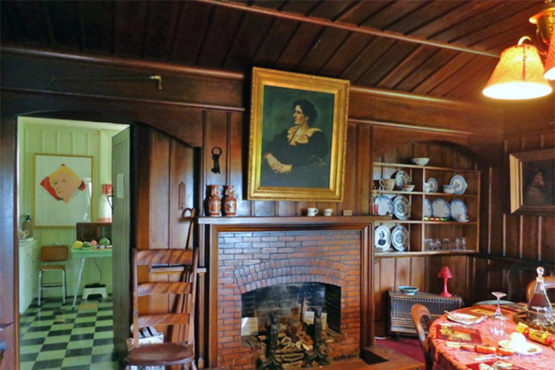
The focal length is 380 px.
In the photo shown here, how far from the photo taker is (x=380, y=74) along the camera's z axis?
11.7ft

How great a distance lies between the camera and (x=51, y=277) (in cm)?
580

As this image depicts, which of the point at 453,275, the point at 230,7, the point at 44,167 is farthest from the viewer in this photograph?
the point at 44,167

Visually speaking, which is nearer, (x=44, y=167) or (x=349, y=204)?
(x=349, y=204)

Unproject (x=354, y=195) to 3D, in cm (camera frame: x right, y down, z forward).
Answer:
(75, 11, 376)

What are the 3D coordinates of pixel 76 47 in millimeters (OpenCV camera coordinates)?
(-1432, -979, 2744)

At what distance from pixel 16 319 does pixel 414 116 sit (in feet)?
12.7

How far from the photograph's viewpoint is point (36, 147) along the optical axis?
5.81 meters

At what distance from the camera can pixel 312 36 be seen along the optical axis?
3.00 m

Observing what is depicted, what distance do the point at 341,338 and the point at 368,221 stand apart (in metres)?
1.15

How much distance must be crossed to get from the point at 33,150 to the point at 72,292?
224cm

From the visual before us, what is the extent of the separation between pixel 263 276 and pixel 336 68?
76.8 inches

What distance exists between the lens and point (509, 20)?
2.89 meters

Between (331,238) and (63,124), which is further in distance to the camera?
(63,124)

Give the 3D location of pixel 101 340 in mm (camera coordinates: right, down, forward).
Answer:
(-1918, 1696, 4191)

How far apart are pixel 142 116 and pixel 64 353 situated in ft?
8.43

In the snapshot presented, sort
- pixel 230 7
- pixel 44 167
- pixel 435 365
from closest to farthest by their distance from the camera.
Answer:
1. pixel 435 365
2. pixel 230 7
3. pixel 44 167

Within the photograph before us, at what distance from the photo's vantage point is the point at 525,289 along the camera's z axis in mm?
4066

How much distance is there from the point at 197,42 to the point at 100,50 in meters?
0.69

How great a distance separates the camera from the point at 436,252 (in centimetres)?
445

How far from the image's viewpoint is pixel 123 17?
2.57 metres

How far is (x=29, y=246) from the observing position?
17.2 ft

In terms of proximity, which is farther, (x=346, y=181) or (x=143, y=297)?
(x=346, y=181)
